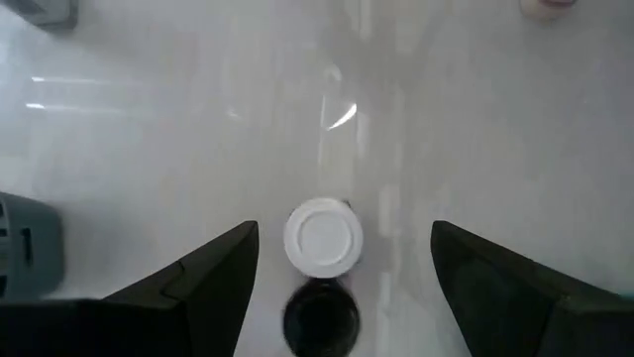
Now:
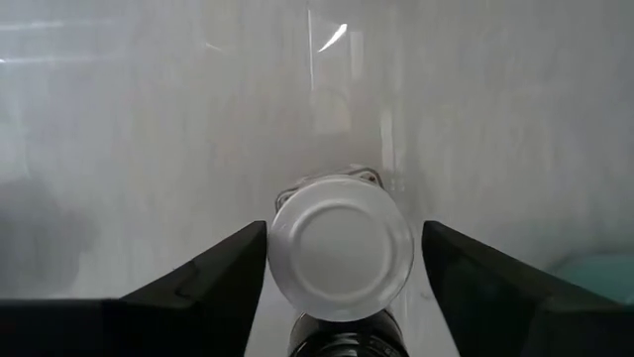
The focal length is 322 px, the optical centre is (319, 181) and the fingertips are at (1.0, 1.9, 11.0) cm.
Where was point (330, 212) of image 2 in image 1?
[317, 216]
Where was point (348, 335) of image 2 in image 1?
[325, 288]
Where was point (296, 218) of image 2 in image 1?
[299, 218]
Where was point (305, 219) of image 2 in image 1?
[304, 220]
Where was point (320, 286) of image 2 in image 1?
[311, 254]
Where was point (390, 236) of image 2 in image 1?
[351, 231]
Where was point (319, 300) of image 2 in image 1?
[310, 262]
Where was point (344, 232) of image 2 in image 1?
[324, 227]
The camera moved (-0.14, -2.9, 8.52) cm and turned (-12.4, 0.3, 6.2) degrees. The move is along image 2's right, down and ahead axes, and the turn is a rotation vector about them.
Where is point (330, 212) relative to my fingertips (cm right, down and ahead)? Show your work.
Match in image 1: (317, 216)
Lens distortion: small
Corrected for the turn = (317, 216) rotated by (12.4, -0.3, -6.2) degrees = (315, 146)
Parallax in y = 146 - 212 = -66 px
Pixels from centre = 146 - 181 = -35 px
Depth = (focal length * move down - pixels from centre * move ahead) / parallax = (322 * (-2.9) - (-35) * 8.52) / (-66) = (-933.8 - (-298.2)) / (-66) = -635.6 / (-66) = 9.6 cm
Right of the camera = (x - centre x) * depth / focal length = (330 - 319) * 9.6 / 322 = 0.3 cm
Down from the camera = (y - centre y) * depth / focal length = (212 - 181) * 9.6 / 322 = 0.9 cm
From the fingertips = (right, down, depth) - fingertips = (0.3, 0.9, 9.6) - (1.0, 1.9, 11.0) = (-0.7, -1.0, -1.4) cm
Is that point where the fingertips would close? maybe
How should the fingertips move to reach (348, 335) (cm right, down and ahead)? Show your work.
Match in image 1: (325, 288)
Lens distortion: small
Corrected for the turn = (325, 288) rotated by (12.4, -0.3, -6.2) degrees = (330, 214)
Parallax in y = 214 - 335 = -121 px
Pixels from centre = 214 - 181 = 33 px
Depth = (focal length * move down - pixels from centre * move ahead) / parallax = (322 * (-2.9) - 33 * 8.52) / (-121) = (-933.8 - 281.16) / (-121) = -1214.96 / (-121) = 10.0 cm
Right of the camera = (x - centre x) * depth / focal length = (348 - 319) * 10.0 / 322 = 0.9 cm
Down from the camera = (y - centre y) * depth / focal length = (335 - 181) * 10.0 / 322 = 4.8 cm
From the fingertips = (right, down, depth) - fingertips = (0.9, 4.8, 10.0) - (1.0, 1.9, 11.0) = (-0.1, 2.9, -1.0) cm
Is that point where the fingertips would close? no
